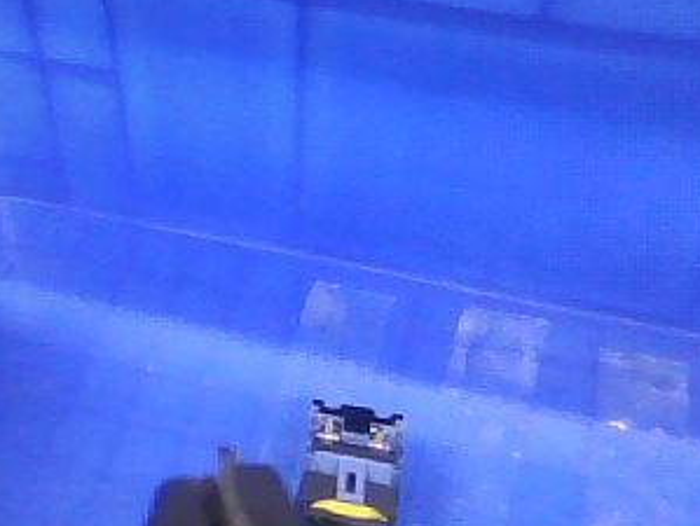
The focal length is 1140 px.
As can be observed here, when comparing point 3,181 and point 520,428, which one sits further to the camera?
point 3,181

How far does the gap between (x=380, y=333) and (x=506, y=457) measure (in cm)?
6.0

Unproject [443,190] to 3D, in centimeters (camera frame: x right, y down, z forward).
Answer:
(3.0, -2.4, 37.7)

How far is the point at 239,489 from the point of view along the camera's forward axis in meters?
0.11

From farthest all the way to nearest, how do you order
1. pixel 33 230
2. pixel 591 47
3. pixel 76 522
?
1. pixel 33 230
2. pixel 76 522
3. pixel 591 47

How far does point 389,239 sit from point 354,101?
2.50 inches

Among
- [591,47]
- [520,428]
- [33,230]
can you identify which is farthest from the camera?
[33,230]

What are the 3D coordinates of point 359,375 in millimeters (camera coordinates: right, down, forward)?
(3, 38, 390)

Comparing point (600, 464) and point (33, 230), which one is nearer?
point (600, 464)

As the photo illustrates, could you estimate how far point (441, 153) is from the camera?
0.36 m

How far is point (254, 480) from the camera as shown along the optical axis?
0.368 feet

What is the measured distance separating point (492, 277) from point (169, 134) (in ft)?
0.40

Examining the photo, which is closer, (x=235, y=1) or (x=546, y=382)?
(x=235, y=1)

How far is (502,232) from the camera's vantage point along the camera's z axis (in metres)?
0.39

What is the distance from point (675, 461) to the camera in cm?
37.6

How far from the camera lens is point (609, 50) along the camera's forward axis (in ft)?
1.05

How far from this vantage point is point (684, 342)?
0.40m

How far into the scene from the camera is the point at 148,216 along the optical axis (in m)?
0.42

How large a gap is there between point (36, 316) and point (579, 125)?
0.638 ft

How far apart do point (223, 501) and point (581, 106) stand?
0.25 meters

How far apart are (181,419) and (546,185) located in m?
0.14

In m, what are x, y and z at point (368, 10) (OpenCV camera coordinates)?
(0.005, -0.072, 0.327)

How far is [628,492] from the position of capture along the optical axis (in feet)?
1.21
